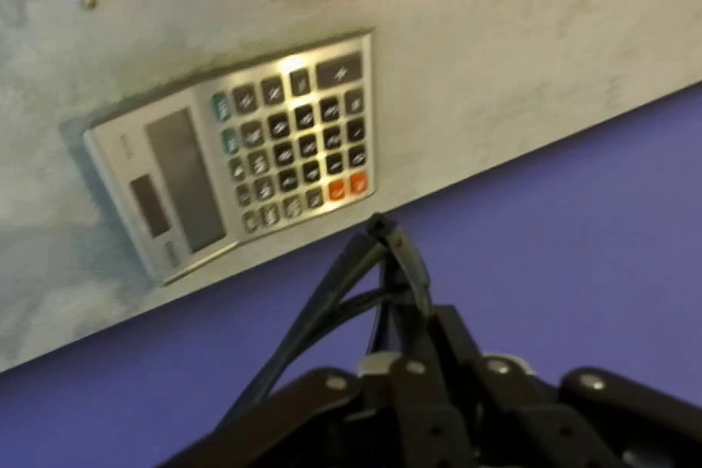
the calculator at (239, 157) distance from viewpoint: 0.29 m.
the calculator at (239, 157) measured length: 0.14 m.
